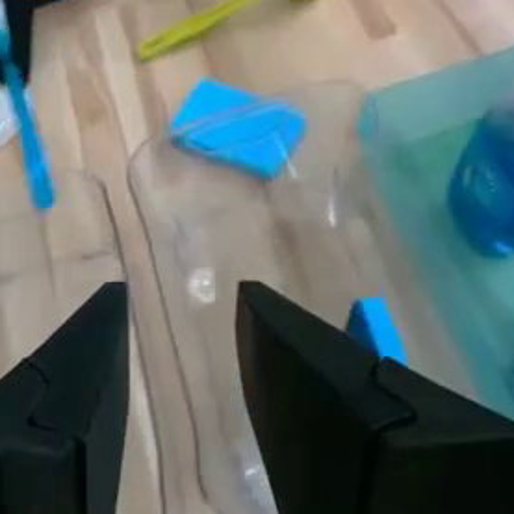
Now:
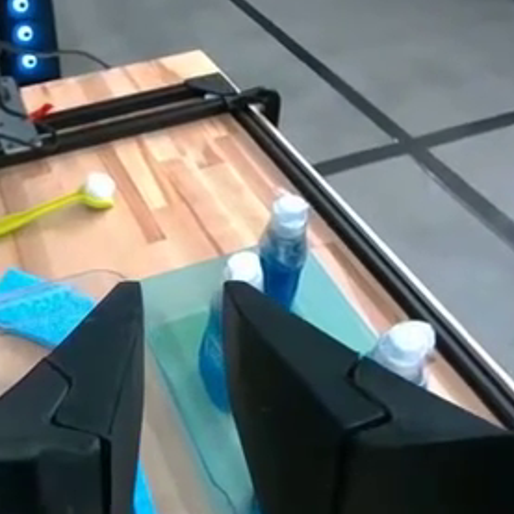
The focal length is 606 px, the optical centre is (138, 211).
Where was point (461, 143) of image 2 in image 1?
out of view
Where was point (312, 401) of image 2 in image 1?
on the gripper
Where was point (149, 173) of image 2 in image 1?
out of view
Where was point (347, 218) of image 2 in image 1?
out of view
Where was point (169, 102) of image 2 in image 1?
out of view
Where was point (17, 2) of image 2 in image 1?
out of view
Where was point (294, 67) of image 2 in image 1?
out of view
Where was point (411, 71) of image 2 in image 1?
out of view
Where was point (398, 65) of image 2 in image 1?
out of view
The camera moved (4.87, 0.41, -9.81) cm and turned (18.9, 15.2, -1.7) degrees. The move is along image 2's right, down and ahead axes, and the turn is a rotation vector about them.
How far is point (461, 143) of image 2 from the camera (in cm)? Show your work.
Match in image 1: out of view, so can't triangulate
Depth ≈ 223.3 cm
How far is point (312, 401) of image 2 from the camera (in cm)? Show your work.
Match in image 1: it moves with the camera, so can't triangulate
Depth ≈ 6.7 cm
